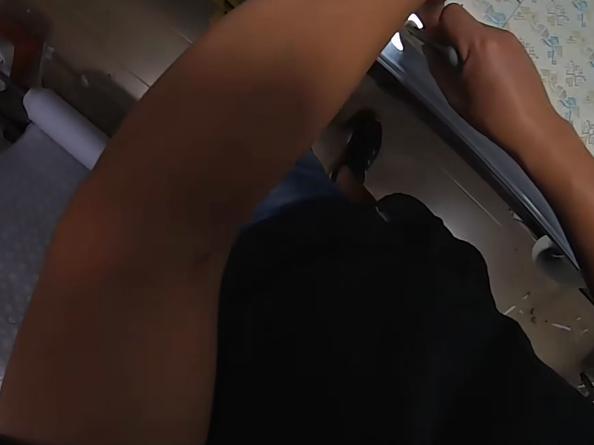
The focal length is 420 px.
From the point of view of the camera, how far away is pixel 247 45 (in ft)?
0.548

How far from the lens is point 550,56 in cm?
35.7

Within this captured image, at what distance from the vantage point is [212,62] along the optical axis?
0.535 ft

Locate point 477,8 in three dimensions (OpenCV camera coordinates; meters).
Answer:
(0.177, -0.212, 0.347)

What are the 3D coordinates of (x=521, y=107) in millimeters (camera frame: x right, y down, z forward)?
(164, -84, 267)

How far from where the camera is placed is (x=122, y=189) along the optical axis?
0.143m

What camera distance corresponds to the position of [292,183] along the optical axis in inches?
24.53

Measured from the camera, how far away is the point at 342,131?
4.152 ft

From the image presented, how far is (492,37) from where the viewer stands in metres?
0.257

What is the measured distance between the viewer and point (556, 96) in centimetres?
37.3

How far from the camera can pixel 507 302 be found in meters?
1.474
